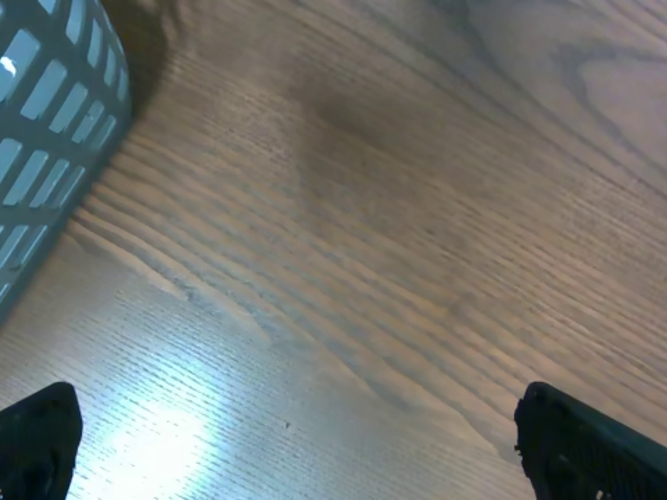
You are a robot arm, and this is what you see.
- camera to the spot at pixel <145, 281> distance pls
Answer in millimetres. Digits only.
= 279
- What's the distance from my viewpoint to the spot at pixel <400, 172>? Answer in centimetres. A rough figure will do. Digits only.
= 30
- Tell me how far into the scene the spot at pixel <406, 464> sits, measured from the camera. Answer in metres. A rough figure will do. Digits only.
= 0.29
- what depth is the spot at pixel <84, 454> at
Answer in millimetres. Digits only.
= 273
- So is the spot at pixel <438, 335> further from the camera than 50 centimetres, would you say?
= no
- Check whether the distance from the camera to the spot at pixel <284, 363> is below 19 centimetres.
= no
